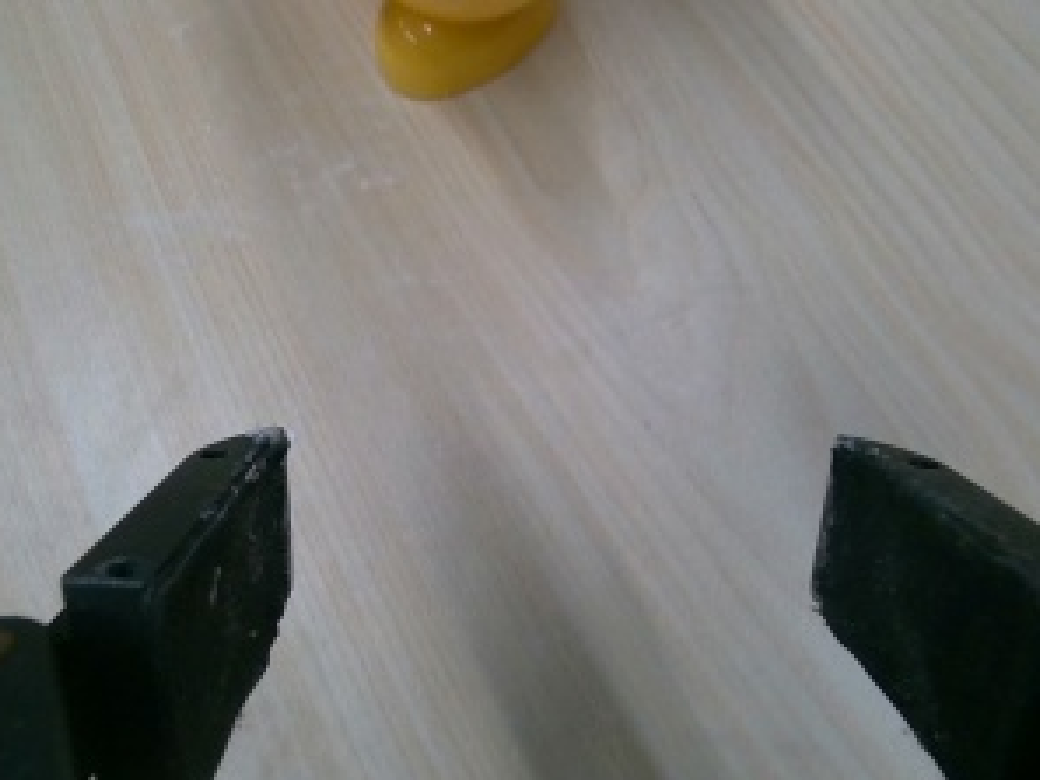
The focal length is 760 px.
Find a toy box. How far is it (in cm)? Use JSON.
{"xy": [460, 43], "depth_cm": 17.6}
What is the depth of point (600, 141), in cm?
18.8
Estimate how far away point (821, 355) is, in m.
0.170
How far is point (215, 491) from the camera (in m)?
0.079
